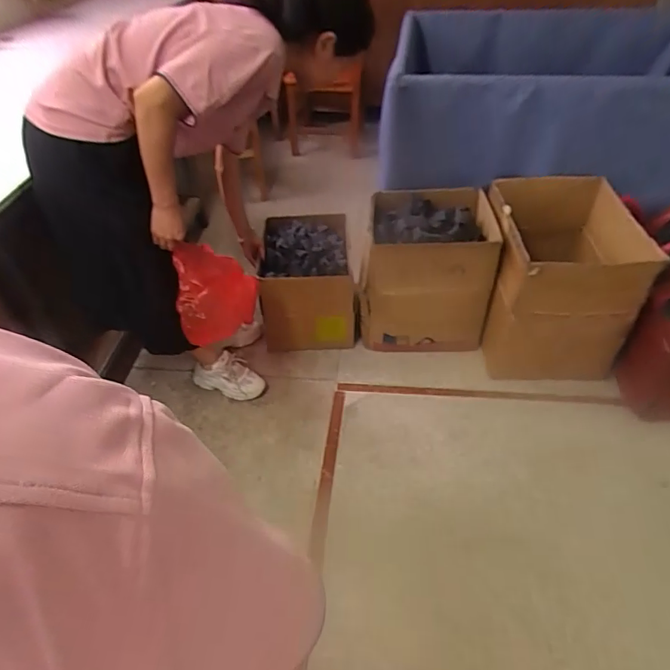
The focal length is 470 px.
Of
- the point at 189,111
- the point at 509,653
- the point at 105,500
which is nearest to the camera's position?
the point at 105,500

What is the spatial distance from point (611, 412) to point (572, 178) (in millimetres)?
788

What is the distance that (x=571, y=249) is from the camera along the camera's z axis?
1.721 metres

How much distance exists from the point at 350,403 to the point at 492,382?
488mm

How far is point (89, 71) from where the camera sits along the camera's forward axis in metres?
0.932

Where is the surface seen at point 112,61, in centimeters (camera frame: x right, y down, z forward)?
(-44.0, -54.0, 93.1)

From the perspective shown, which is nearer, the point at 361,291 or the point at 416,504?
the point at 416,504

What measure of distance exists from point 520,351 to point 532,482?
0.415m

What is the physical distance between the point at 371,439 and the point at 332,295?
492 millimetres

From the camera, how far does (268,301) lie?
1.656 meters

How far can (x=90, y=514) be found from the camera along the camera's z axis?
15.2 centimetres

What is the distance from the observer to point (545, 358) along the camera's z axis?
1.497 meters

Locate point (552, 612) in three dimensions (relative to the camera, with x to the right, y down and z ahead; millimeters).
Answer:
(503, 642, 1108)

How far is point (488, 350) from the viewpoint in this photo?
1.583 meters

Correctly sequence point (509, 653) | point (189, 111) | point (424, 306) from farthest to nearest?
1. point (424, 306)
2. point (509, 653)
3. point (189, 111)

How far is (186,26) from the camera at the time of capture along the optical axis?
94.5 cm

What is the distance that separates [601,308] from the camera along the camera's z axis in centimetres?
132.7

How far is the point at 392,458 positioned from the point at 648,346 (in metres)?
0.832

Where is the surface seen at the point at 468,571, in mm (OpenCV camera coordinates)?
(335, 594, 1197)

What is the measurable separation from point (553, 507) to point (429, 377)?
0.583 meters

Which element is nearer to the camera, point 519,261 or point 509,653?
point 509,653

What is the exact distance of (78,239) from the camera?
3.687 feet

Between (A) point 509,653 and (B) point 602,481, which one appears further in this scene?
(B) point 602,481
